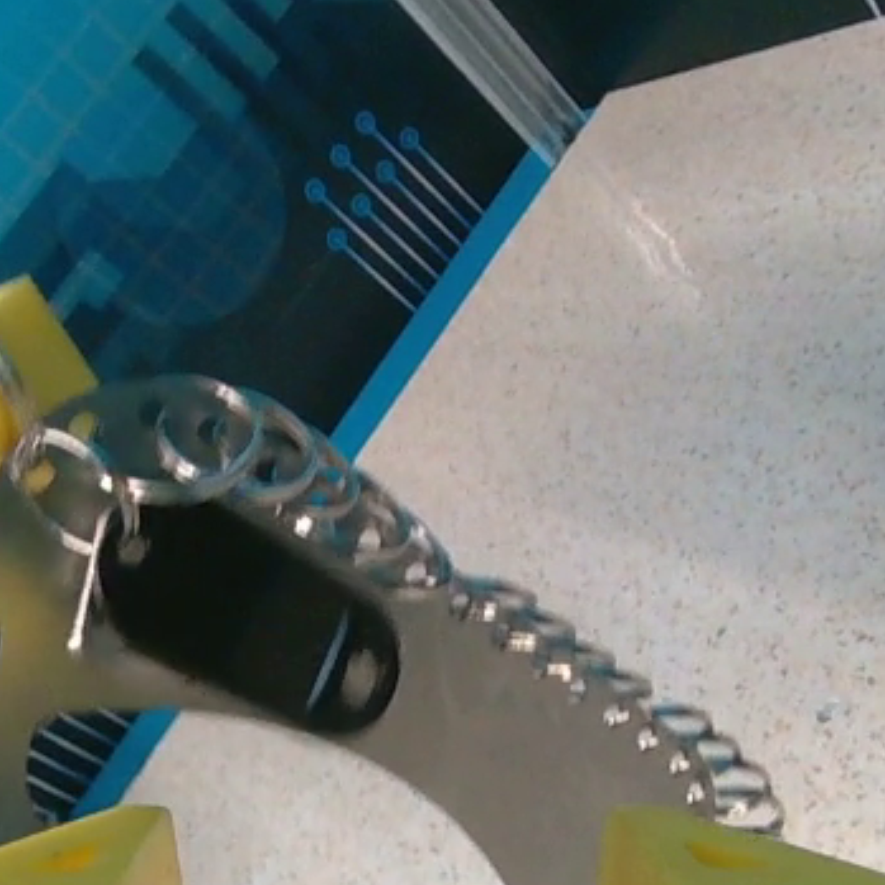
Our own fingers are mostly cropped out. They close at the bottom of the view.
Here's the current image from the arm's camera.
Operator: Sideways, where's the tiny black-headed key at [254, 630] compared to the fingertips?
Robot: left 1.6 centimetres
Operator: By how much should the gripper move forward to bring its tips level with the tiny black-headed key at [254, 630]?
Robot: 3.8 centimetres
